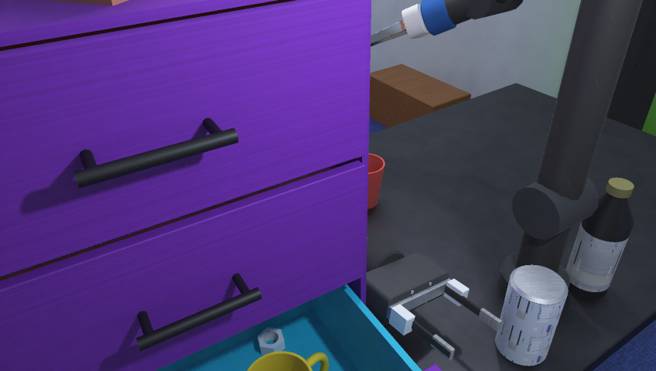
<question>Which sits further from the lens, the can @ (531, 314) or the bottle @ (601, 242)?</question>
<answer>The bottle.</answer>
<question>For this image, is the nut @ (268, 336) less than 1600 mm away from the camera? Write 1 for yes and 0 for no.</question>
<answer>1</answer>
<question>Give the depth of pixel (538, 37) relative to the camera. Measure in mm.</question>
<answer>2432 mm.</answer>
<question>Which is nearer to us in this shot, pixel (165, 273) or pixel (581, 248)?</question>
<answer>Pixel (165, 273).</answer>
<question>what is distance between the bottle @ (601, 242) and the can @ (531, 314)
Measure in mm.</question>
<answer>176 mm.</answer>
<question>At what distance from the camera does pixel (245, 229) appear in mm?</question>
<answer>433 mm.</answer>
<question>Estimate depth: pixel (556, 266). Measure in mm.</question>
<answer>694 mm.</answer>
